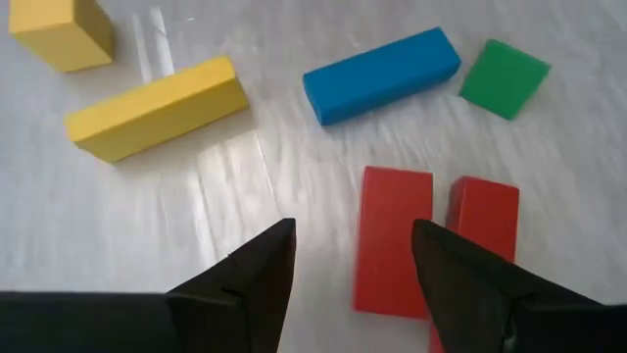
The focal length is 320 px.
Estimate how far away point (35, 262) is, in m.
0.14
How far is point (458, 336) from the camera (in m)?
0.07
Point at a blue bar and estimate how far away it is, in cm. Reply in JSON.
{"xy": [380, 75], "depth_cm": 15.3}
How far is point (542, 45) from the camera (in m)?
0.17
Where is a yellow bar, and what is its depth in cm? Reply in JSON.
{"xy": [157, 106], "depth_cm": 13.6}
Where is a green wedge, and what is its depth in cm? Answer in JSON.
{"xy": [503, 79], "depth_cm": 15.4}
